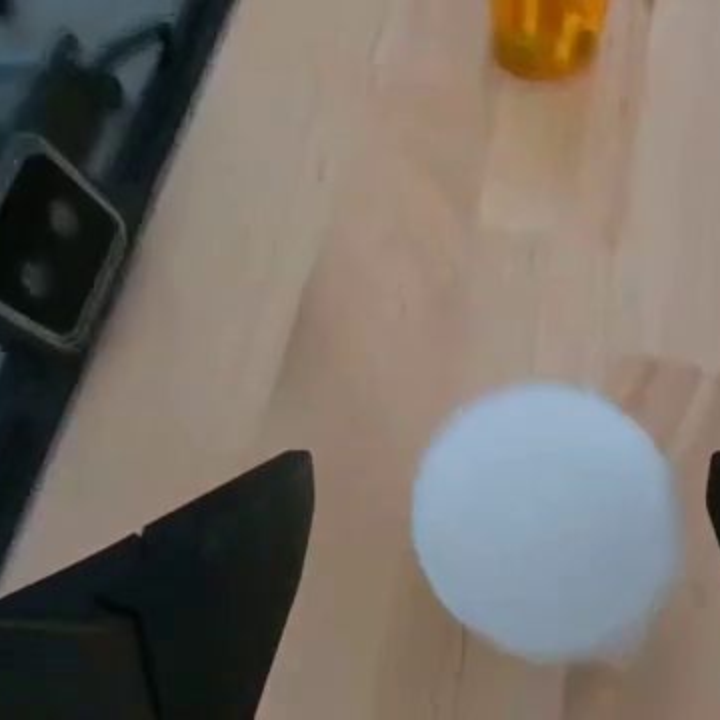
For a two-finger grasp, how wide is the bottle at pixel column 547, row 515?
1.7 inches
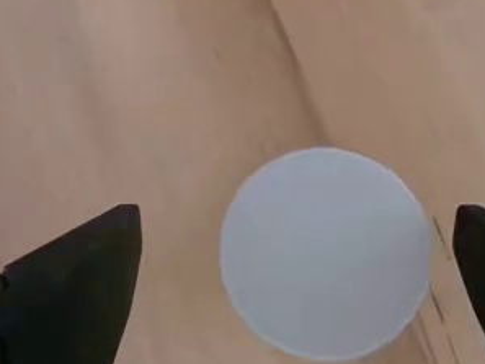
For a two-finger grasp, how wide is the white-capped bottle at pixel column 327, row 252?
1.7 inches
